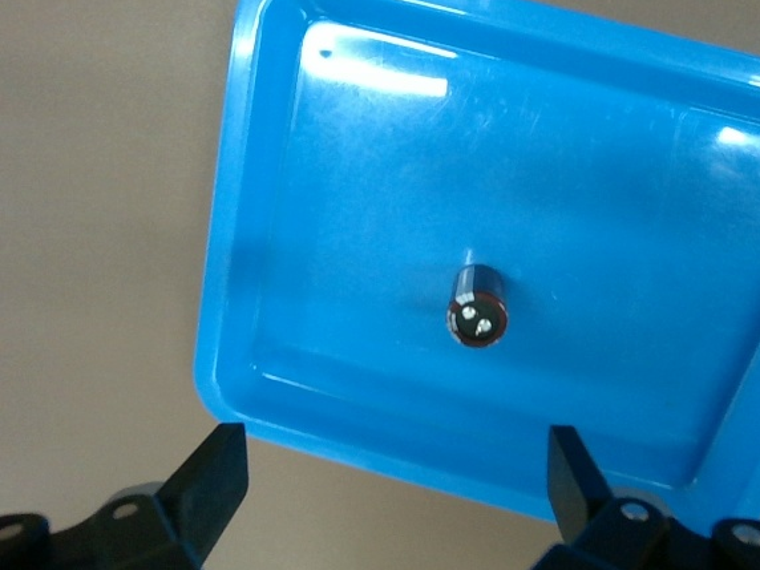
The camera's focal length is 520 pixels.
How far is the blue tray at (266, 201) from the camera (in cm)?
27.7
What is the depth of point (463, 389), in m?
0.317
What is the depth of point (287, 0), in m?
0.246
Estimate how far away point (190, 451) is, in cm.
35.4
